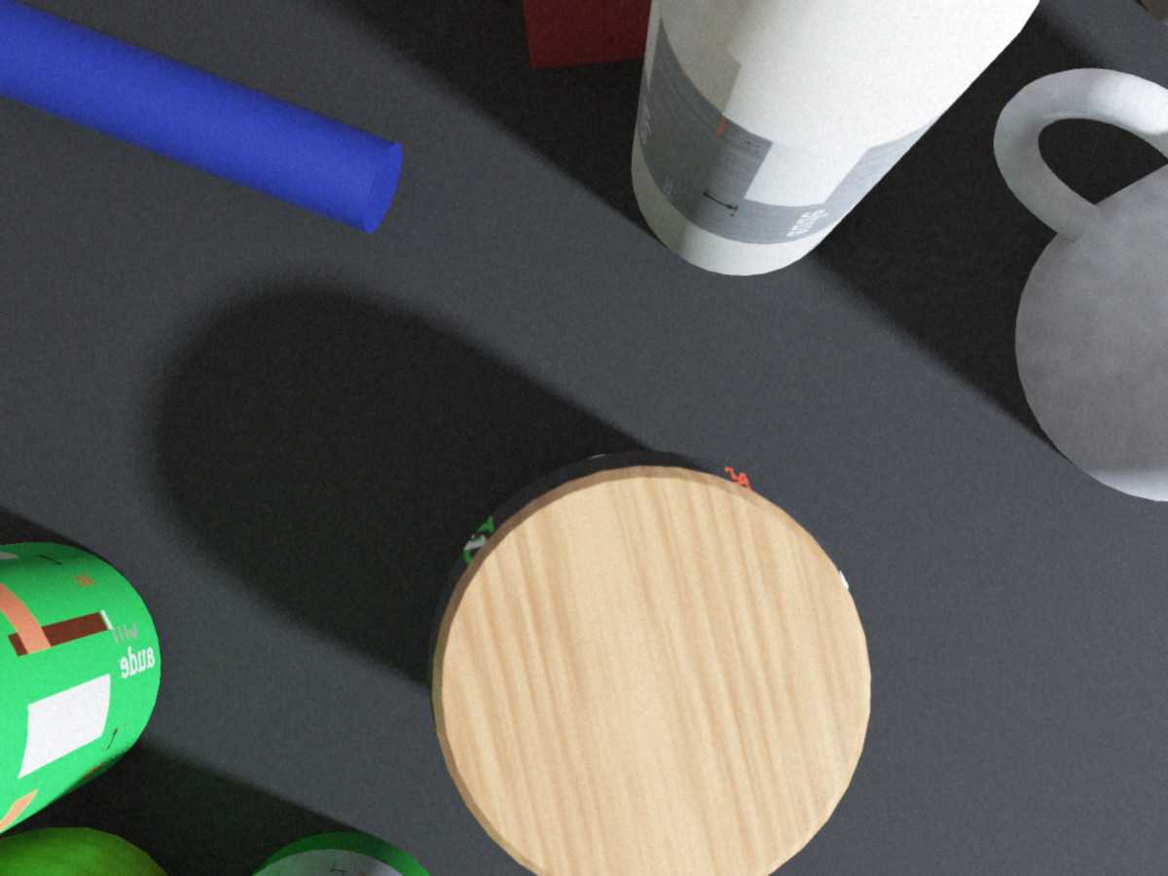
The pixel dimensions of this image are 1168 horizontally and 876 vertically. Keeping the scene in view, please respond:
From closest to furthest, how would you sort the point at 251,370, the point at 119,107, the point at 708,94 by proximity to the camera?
the point at 708,94 → the point at 119,107 → the point at 251,370

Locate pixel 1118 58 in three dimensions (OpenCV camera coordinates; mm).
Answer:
(147, -104, 313)

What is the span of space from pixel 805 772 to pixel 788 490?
0.121 metres

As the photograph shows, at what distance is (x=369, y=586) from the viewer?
0.307m

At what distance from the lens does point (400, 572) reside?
1.008 feet

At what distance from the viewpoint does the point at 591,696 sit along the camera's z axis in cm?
19.7

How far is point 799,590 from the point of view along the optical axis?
198 millimetres

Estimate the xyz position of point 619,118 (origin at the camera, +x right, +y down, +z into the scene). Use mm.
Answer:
(10, -88, 312)

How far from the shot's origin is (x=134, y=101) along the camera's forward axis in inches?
11.32

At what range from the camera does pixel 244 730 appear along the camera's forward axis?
30.5 centimetres

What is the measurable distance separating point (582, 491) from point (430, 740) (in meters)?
0.135

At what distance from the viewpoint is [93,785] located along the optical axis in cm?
30.5

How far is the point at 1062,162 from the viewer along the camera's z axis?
1.022 ft

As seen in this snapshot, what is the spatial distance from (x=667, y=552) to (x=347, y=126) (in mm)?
157

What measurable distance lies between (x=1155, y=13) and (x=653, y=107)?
0.169m

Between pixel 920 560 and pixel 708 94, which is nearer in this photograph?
pixel 708 94

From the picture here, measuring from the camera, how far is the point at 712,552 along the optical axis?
0.649ft

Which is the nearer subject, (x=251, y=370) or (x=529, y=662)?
(x=529, y=662)

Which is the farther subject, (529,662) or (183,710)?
(183,710)

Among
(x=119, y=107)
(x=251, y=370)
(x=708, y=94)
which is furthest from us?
(x=251, y=370)

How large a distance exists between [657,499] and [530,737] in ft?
0.153

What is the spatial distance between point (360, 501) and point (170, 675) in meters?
0.069

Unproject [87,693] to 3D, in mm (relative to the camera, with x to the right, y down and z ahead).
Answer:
(-112, 58, 257)
